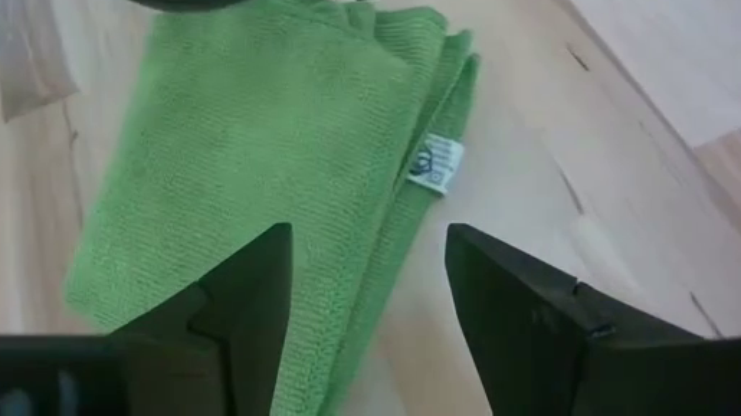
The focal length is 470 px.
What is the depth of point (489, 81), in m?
0.192
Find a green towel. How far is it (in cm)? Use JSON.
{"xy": [299, 87], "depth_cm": 17.0}
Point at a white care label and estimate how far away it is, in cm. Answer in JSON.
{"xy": [436, 161], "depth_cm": 18.0}
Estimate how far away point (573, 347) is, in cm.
6.0
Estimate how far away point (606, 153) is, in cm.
17.2
